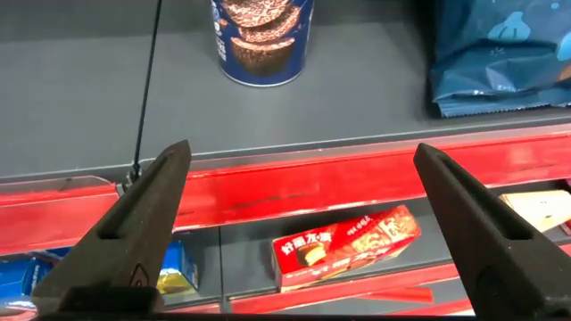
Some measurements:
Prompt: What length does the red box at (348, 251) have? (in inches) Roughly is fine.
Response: Around 9 in.

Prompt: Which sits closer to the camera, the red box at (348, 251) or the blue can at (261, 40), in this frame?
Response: The blue can.

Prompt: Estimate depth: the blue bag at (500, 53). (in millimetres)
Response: Around 179 mm.

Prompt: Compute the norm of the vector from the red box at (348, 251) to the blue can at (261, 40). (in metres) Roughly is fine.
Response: Around 0.36 m.

